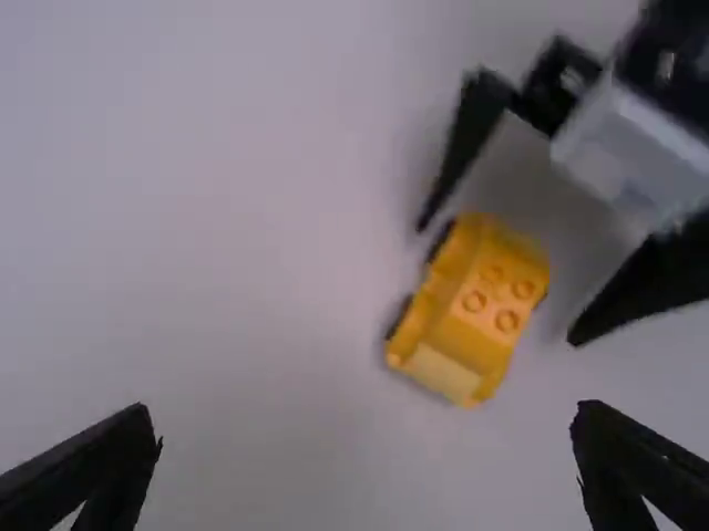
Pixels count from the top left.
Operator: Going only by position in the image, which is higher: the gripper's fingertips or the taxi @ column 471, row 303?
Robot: The taxi @ column 471, row 303
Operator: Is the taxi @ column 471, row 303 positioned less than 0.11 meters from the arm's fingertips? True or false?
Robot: False
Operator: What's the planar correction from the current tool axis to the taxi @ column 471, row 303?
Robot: 0.053 meters right, 0.037 meters down
